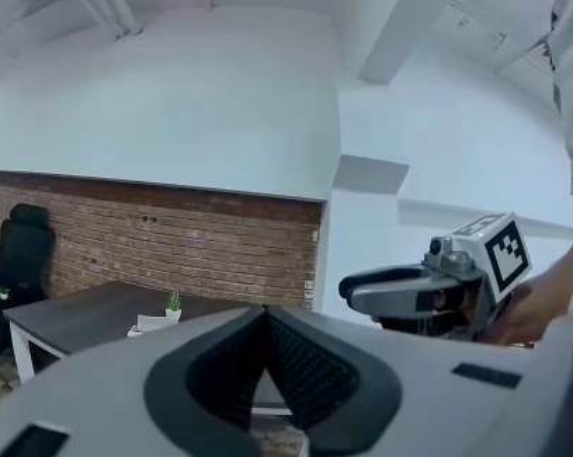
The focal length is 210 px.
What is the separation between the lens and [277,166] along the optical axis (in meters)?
1.200

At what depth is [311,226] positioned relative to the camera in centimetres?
135.9

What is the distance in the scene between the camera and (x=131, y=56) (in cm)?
111.9

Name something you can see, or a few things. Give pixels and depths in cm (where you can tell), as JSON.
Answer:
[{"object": "case", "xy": [153, 324]}, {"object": "plant", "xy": [174, 300], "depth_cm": 87.7}, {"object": "black office chair", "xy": [21, 250]}]

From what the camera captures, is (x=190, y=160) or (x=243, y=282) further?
(x=243, y=282)

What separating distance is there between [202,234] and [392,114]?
136.3 centimetres

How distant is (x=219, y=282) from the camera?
4.200 ft

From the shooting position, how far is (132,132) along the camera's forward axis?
110.9 centimetres

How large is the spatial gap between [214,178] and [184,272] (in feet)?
2.067

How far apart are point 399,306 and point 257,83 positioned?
148.7 cm

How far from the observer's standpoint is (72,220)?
1.173 m

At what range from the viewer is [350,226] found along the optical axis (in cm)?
117.1

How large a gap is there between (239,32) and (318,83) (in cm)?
78.8

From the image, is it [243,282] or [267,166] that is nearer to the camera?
[267,166]

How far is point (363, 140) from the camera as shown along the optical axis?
1.036 m

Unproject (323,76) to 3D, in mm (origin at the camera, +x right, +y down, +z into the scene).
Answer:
(287, -1056, 1261)

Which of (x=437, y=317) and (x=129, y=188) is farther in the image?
(x=129, y=188)

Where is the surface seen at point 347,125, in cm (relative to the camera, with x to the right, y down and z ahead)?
(33.5, -53.8, 103.2)
